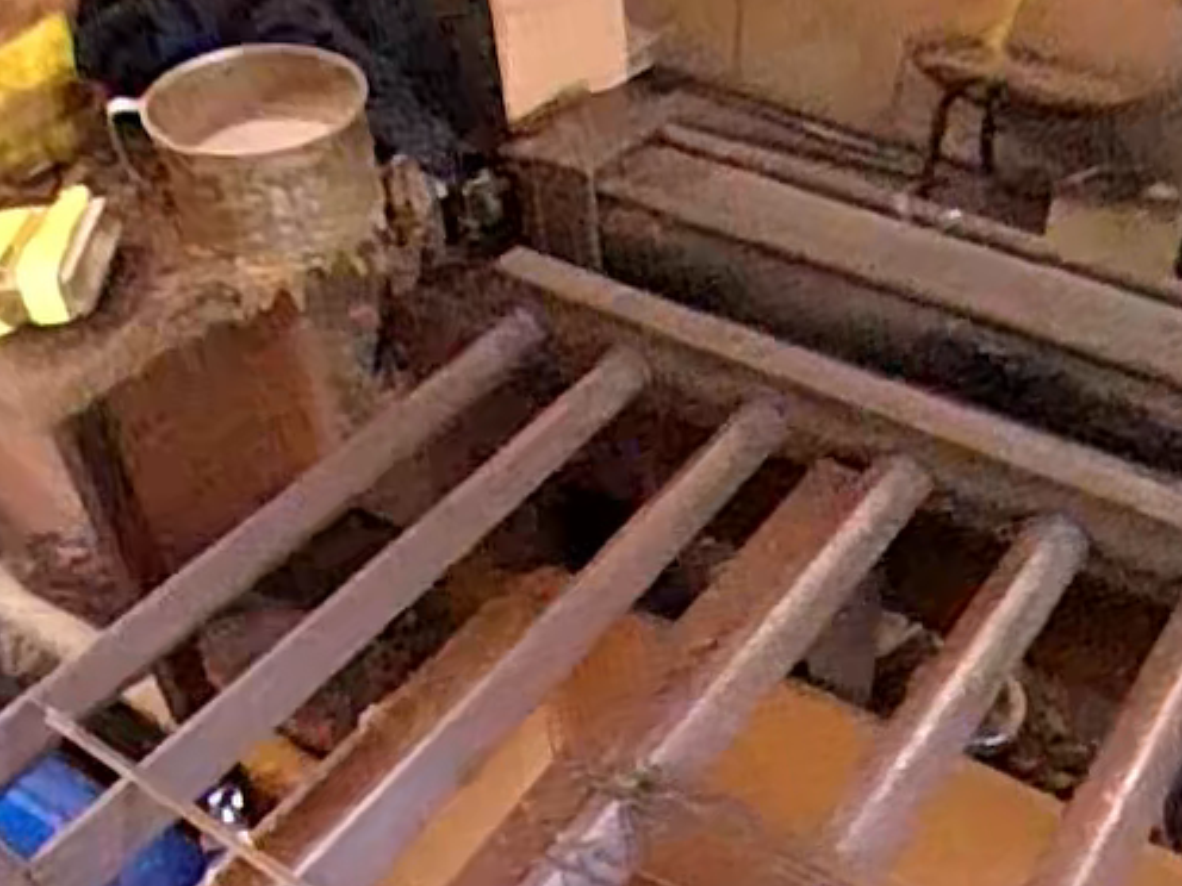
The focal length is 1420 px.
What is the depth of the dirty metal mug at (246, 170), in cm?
92.2
